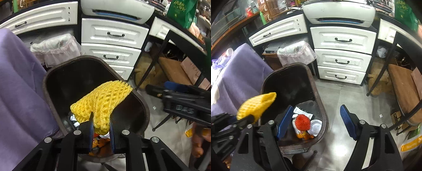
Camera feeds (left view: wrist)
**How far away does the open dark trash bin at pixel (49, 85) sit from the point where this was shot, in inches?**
10.1 inches.

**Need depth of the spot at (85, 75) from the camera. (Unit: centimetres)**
37.5 centimetres.

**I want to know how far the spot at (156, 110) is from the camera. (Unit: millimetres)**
863 millimetres.

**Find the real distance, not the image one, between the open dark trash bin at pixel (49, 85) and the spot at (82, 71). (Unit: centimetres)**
13.6 centimetres.

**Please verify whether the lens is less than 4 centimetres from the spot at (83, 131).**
No.

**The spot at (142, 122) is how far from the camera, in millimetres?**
218 millimetres.

